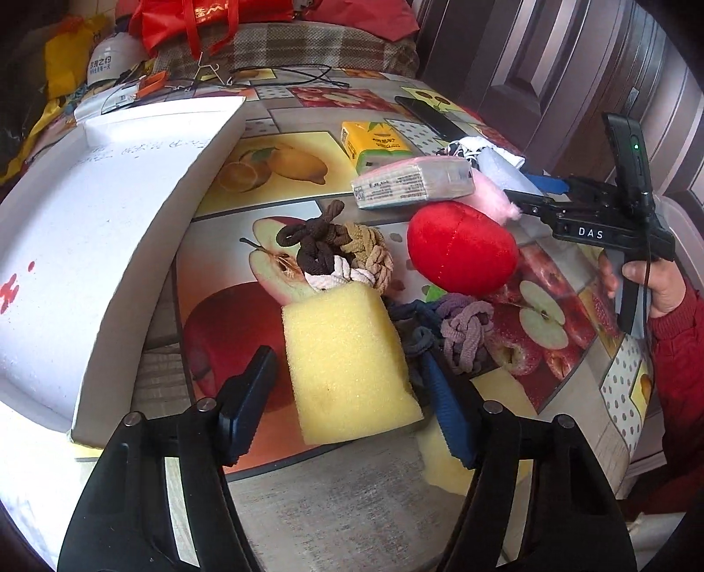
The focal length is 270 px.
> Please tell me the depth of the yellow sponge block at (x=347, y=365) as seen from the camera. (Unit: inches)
About 3.7in
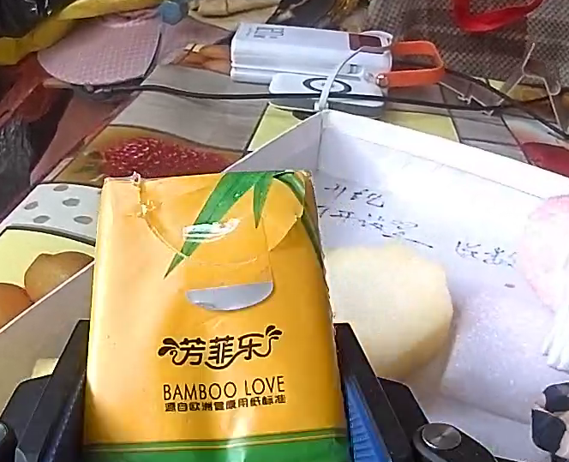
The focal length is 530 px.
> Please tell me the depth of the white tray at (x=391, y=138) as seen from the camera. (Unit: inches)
About 11.7in
